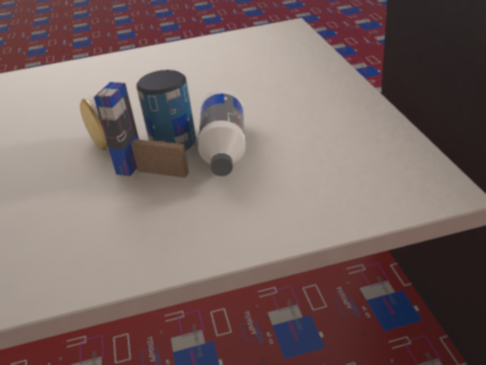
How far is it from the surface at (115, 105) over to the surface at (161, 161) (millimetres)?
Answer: 100
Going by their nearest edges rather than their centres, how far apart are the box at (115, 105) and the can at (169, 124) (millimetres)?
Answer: 21
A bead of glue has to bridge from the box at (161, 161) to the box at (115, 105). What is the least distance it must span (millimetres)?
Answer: 6
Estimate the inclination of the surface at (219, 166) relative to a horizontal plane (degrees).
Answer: 90
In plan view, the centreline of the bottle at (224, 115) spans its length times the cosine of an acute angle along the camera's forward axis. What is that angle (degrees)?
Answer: 2
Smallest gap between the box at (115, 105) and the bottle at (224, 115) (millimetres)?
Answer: 89
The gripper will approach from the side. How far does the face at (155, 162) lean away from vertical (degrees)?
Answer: 0
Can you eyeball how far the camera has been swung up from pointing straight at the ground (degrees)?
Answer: 54
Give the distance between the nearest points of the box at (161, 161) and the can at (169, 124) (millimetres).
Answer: 34
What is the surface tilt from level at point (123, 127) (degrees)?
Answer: 90
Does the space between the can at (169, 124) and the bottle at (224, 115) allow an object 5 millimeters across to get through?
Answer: yes
